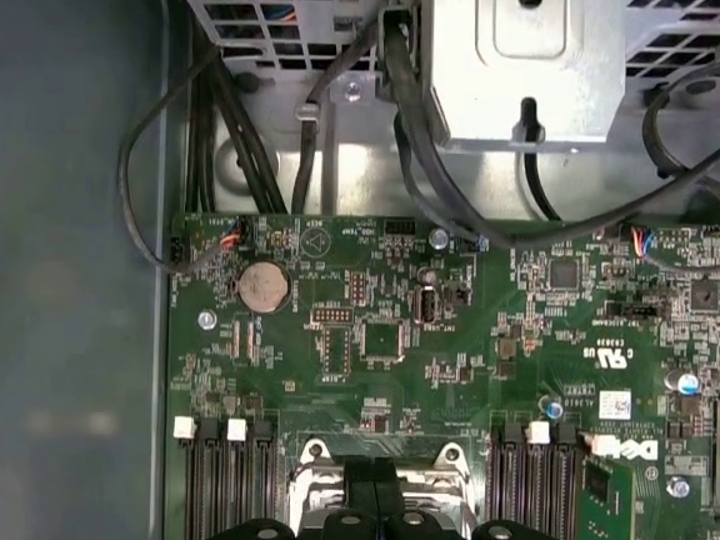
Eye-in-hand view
Estimate the real-world distance between point (279, 306) and the green board near (383, 335). Use centimetres. Just the number.
4.4

Need depth of point (109, 266) from the camera. Use centimetres. Just the number.
15.8

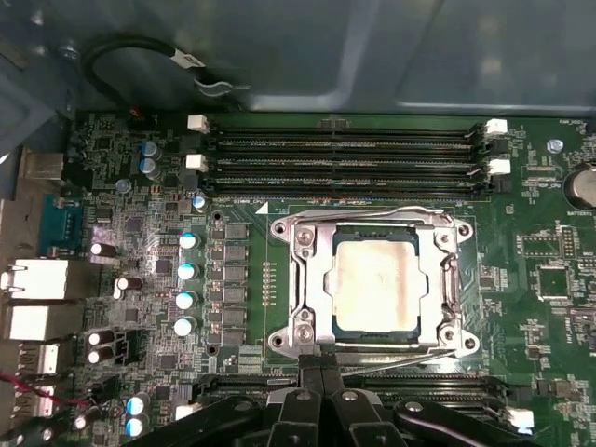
Estimate the real-world distance between the closed cover near (438, 244) and the cpu near (374, 282). Use centimetres. Just the number.
3.7

Need depth of the lever near (411, 360) from the camera. Use centimetres. Just the number.
17.7

